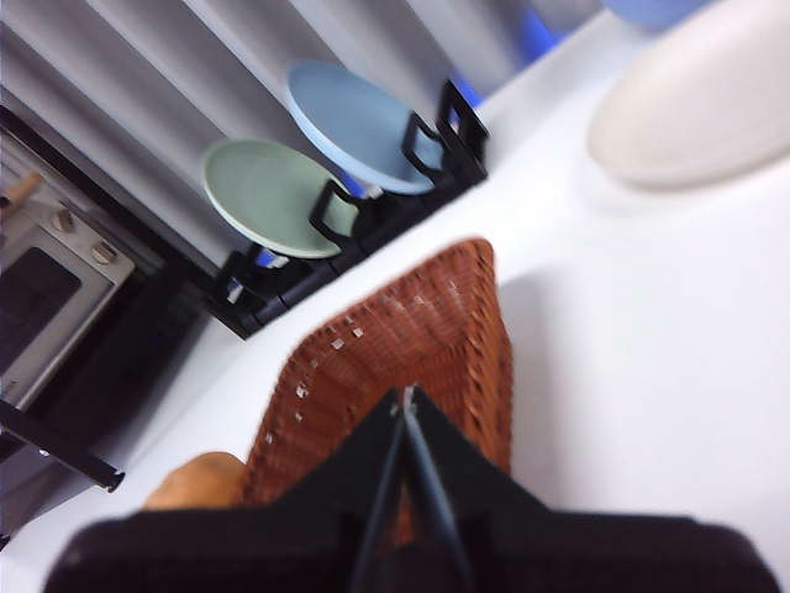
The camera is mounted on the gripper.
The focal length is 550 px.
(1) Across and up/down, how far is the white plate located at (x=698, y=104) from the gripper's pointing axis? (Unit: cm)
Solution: right by 21.4cm, up by 5.4cm
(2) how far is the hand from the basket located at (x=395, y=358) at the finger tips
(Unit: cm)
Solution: 31.1cm
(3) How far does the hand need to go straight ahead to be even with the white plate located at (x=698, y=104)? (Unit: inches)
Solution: 12.9in
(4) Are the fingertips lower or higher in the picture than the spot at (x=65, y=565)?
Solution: higher
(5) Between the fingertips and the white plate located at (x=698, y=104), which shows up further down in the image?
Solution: the fingertips
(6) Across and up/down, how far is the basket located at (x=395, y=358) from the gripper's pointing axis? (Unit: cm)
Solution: left by 0.8cm, down by 13.2cm
